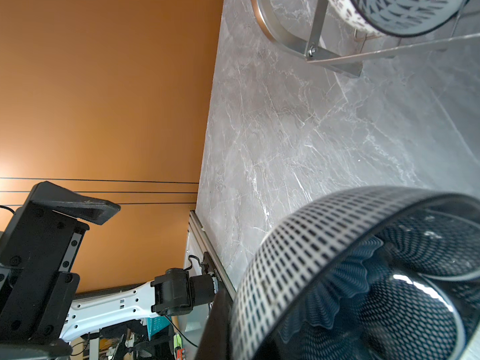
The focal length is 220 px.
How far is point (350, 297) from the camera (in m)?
0.121
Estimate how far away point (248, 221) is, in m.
0.444
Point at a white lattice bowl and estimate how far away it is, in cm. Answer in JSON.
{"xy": [400, 8], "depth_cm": 14.4}
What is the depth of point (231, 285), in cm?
51.5
